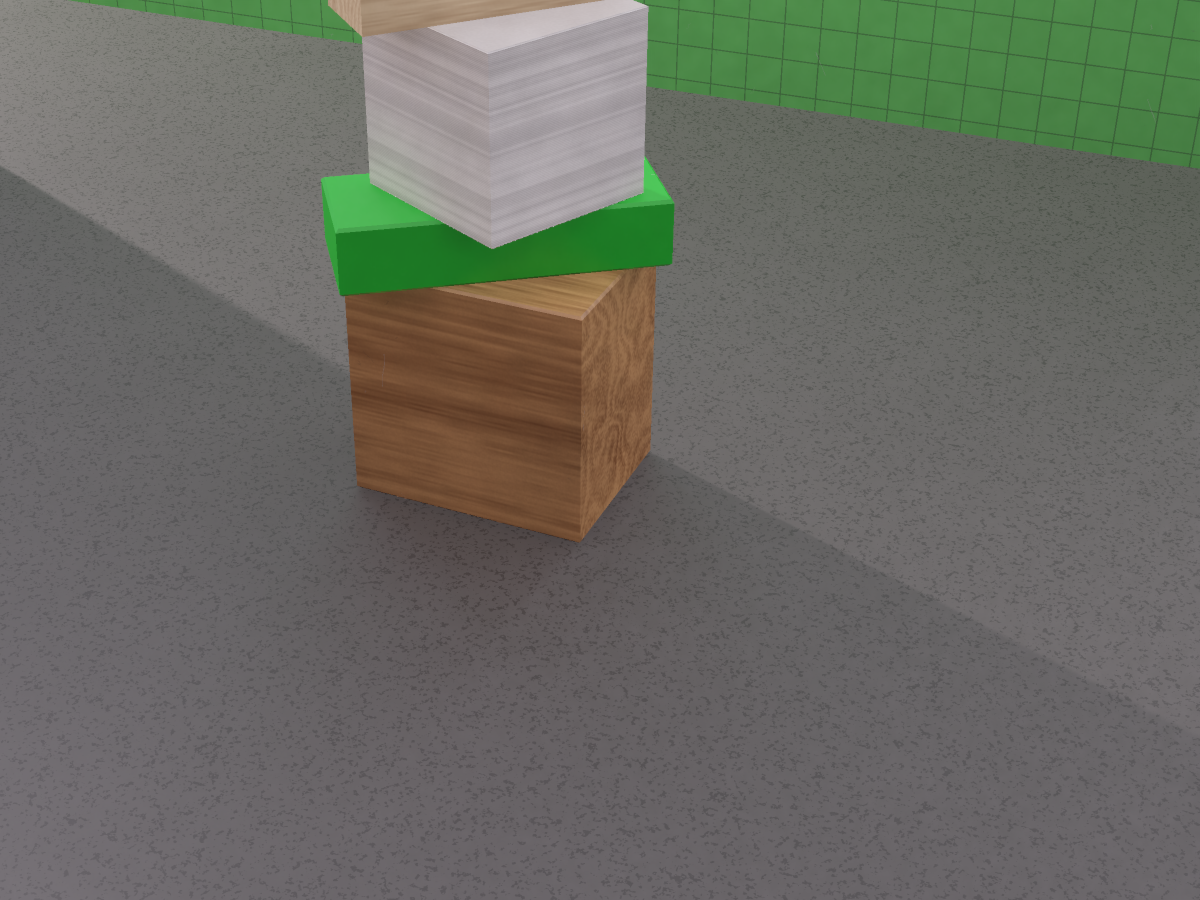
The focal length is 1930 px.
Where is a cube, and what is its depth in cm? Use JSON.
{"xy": [511, 116], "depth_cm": 55.8}
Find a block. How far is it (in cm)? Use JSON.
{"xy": [506, 395], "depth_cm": 61.4}
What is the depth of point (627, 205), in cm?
60.3
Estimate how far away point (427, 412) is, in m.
0.631
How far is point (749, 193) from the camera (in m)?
0.867
